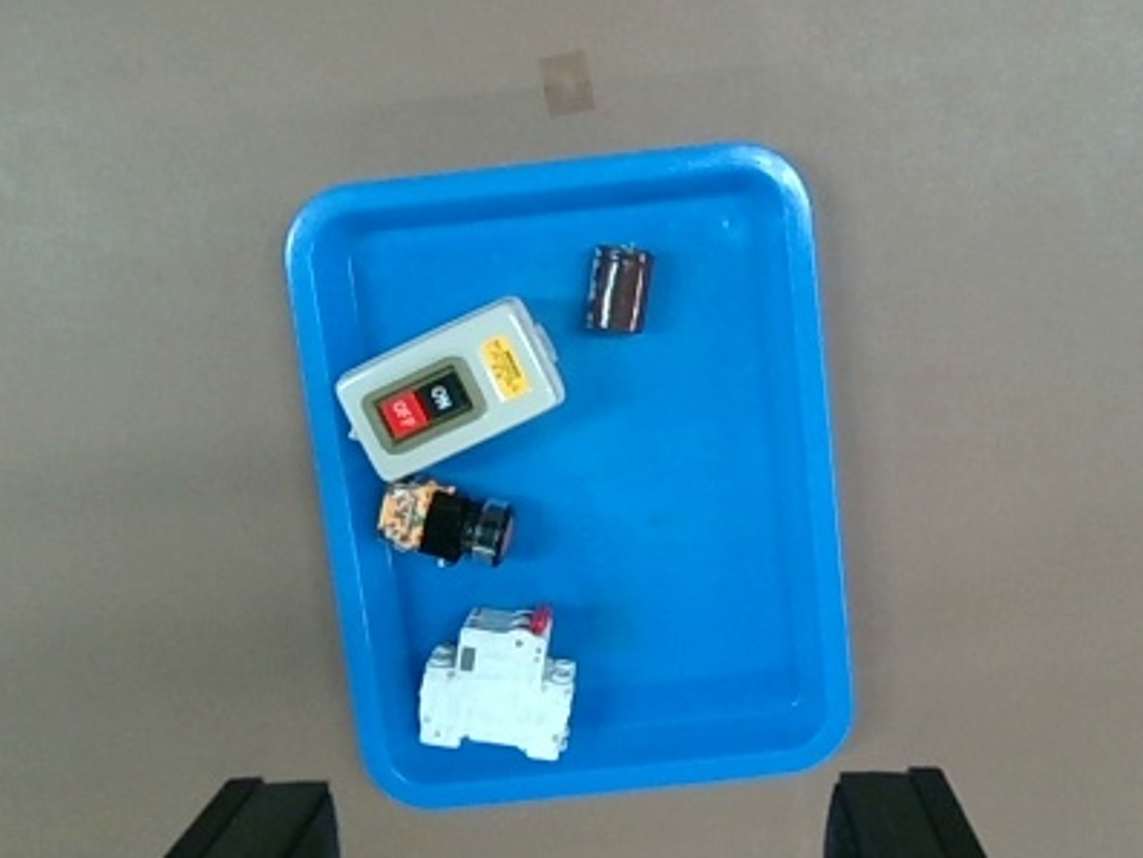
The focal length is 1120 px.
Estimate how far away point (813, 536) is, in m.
0.579
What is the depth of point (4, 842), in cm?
63.4
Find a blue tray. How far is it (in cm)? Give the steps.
Location: (675, 496)
Endpoints: (540, 166), (609, 790)
Size in pixels = √((609 − 540)² + (790 − 166)²) = 628 px
Actual size ≈ 32.9 cm
Depth = focal length × actual size ÷ size in pixels = 1120 × 32.9 ÷ 628 = 58.7 cm
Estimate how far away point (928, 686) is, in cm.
62.5
